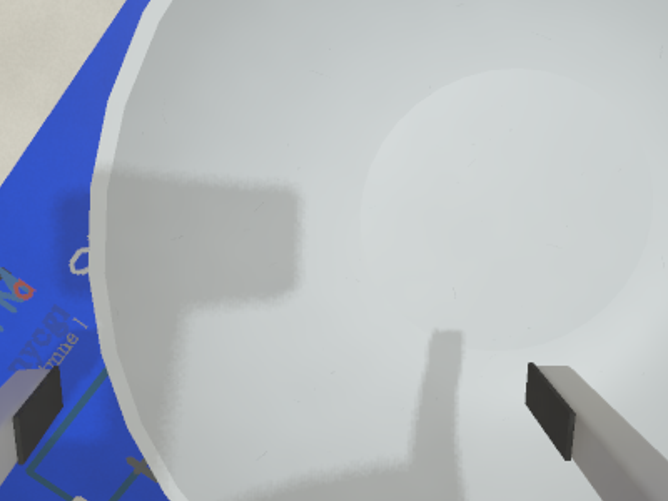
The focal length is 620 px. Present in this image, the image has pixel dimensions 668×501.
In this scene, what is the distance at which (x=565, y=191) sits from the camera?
16.1 centimetres

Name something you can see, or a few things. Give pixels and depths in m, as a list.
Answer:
- bowl (478, 202): 0.161 m

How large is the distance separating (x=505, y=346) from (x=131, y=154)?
4.47 inches

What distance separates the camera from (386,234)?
163mm

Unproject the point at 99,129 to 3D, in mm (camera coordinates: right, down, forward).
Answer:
(-62, -32, 156)

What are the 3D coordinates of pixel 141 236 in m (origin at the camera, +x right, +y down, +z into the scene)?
(-0.038, -0.003, 0.119)

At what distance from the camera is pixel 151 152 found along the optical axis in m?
0.115

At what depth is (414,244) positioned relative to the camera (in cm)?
16.4

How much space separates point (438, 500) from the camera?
0.529ft

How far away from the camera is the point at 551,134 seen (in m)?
0.157

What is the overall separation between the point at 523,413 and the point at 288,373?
0.066 metres

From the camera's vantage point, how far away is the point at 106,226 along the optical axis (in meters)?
0.107

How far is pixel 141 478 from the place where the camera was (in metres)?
0.185
